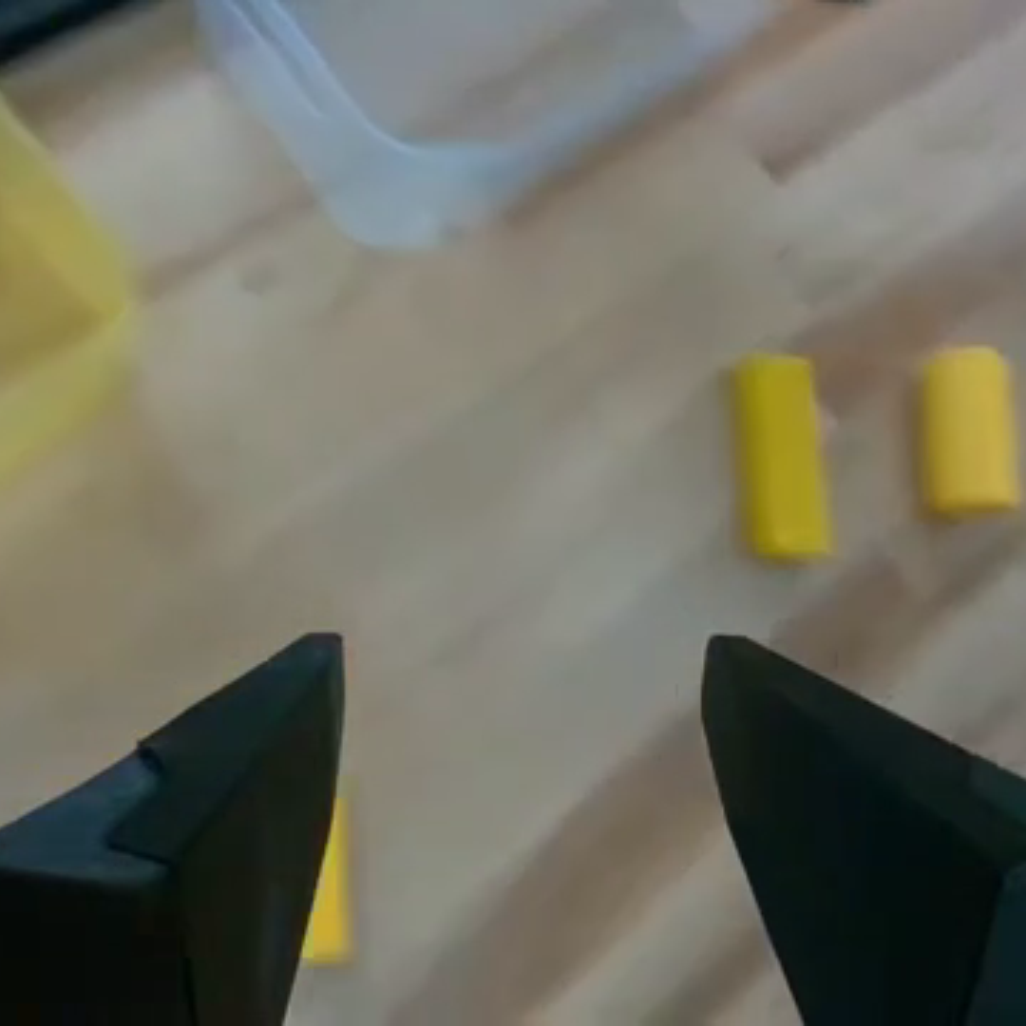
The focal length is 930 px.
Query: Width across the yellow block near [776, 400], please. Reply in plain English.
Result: Around 28 mm, I'd say.
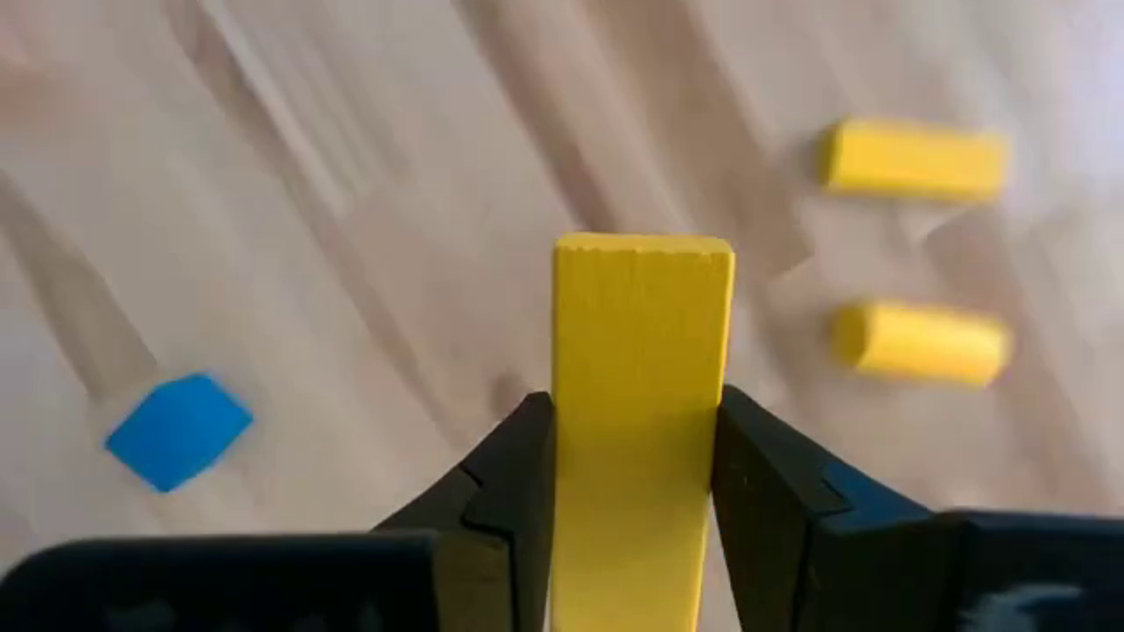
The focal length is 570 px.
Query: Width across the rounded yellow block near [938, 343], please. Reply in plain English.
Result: Around 30 mm, I'd say.
